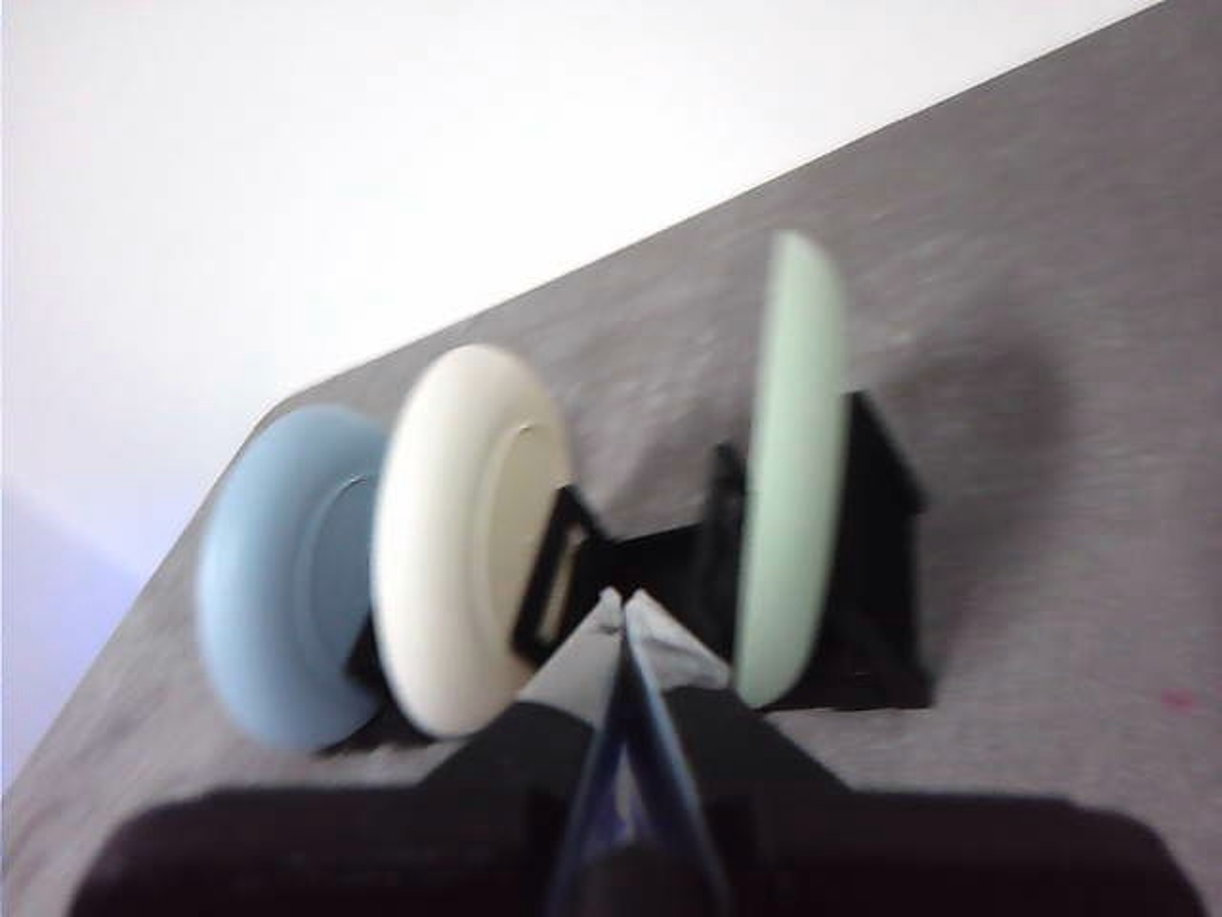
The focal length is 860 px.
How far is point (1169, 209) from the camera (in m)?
0.470
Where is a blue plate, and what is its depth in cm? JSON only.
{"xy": [281, 581], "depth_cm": 44.9}
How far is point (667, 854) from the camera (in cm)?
9.0
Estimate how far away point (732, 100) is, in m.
0.718
